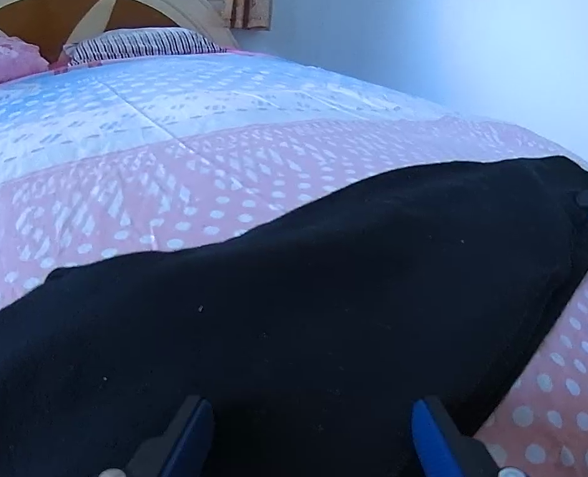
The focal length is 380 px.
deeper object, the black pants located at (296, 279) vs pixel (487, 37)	pixel (487, 37)
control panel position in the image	control panel not found
